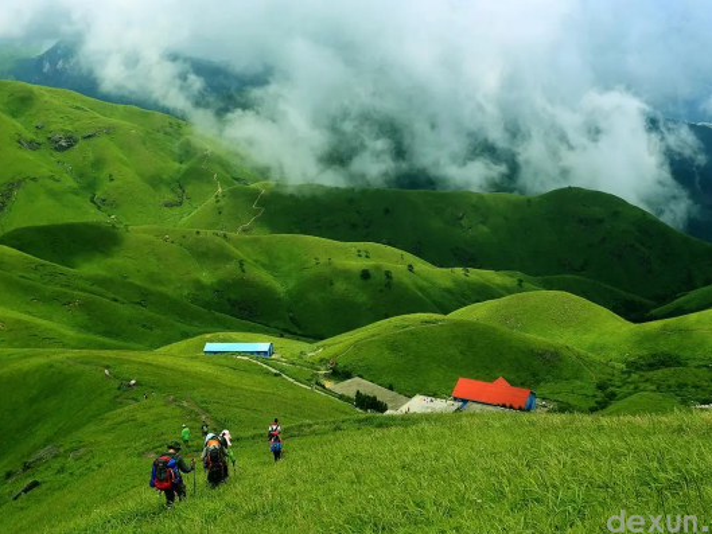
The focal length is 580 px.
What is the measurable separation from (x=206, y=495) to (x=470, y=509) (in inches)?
623

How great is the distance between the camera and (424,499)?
15.5 metres

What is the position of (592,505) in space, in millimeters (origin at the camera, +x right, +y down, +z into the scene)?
(5123, 5157, 12372)

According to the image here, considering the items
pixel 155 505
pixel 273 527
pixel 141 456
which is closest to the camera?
pixel 273 527

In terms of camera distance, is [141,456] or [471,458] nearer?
[471,458]

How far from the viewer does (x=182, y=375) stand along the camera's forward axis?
7783cm

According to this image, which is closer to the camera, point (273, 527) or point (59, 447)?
point (273, 527)

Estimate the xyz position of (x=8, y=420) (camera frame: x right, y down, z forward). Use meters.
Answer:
(-40.67, 18.05, 70.41)

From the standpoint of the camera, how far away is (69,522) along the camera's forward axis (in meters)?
32.9

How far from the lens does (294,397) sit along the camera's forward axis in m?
75.6

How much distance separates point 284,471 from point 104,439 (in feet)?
112

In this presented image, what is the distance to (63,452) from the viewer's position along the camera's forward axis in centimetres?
5422

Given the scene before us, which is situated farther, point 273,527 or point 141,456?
point 141,456

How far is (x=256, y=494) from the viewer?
22730mm

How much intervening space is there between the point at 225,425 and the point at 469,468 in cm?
4152

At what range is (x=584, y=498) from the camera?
12902 mm

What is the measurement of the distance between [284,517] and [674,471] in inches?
435

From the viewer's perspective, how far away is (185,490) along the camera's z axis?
2731 centimetres

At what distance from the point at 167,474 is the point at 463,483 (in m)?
14.2

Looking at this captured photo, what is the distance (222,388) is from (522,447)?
2229 inches

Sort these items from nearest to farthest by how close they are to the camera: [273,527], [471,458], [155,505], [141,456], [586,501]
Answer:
[586,501]
[273,527]
[471,458]
[155,505]
[141,456]

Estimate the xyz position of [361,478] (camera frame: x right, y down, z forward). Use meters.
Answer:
(0.21, 7.62, 21.01)

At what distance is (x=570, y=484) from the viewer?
13.6m
